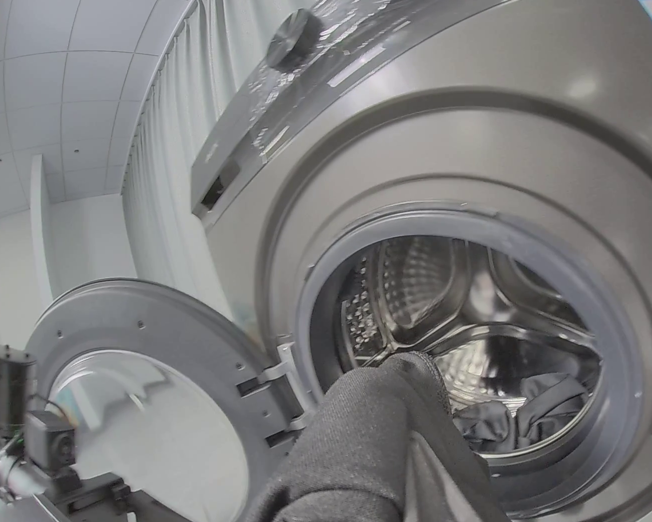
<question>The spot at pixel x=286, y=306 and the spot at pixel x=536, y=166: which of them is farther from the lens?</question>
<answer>The spot at pixel x=286, y=306</answer>
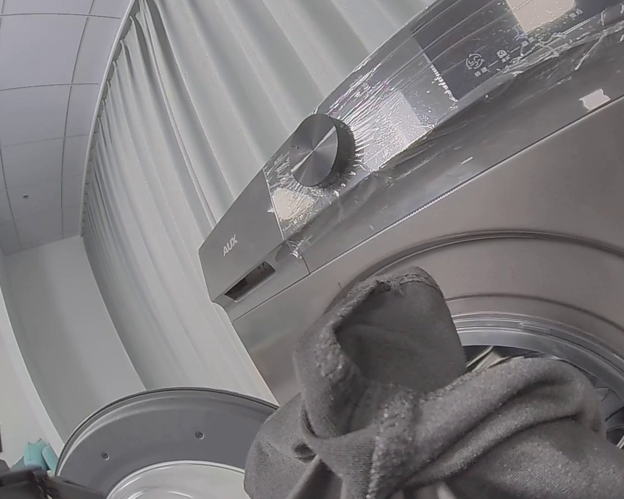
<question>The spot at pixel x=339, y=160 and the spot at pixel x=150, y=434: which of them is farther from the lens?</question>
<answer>The spot at pixel x=150, y=434</answer>
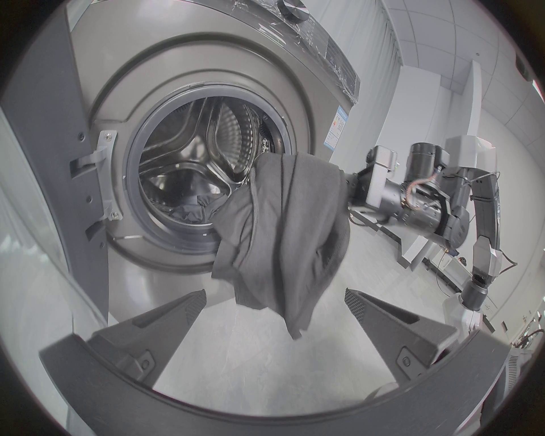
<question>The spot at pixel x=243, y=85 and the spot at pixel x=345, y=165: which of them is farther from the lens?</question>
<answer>The spot at pixel x=345, y=165</answer>
